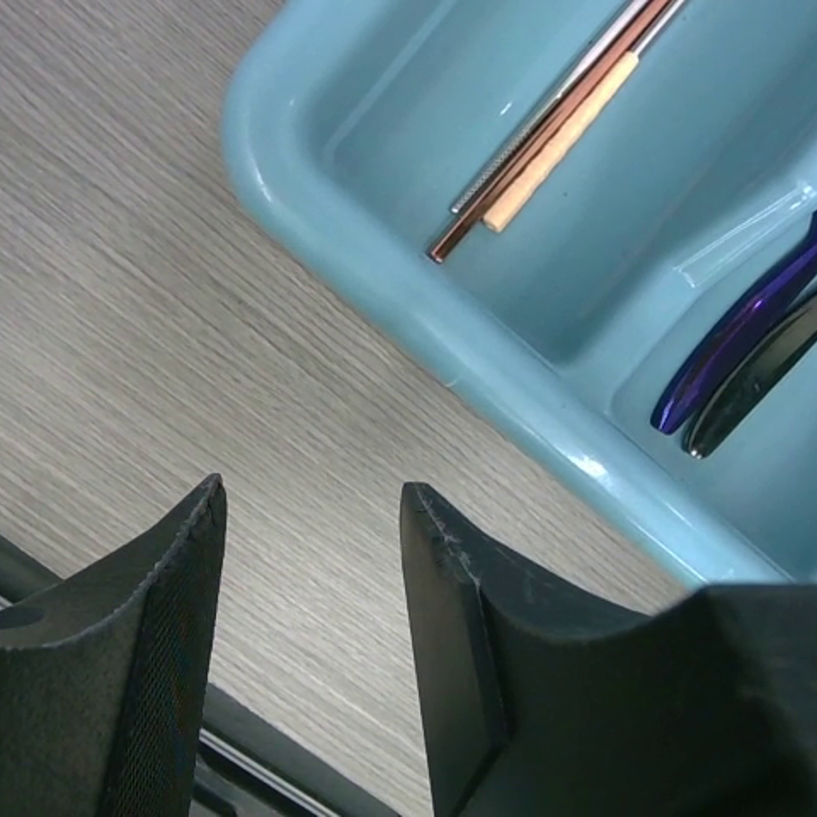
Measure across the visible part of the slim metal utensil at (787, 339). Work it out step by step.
Actual size ≈ 1.6 cm
Opposite edges: (774, 327), (804, 354)
Size in pixels = √((804 - 774)² + (354 - 327)²) = 40 px
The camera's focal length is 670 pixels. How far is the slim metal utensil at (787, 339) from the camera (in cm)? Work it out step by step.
Depth = focal length × actual size / size in pixels = 670 × 1.6 / 40 = 26.8 cm
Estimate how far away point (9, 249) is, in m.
0.250
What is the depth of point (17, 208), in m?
0.247
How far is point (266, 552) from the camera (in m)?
0.274
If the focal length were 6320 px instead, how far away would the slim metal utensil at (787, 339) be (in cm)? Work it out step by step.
Depth = focal length × actual size / size in pixels = 6320 × 1.6 / 40 = 252.8 cm
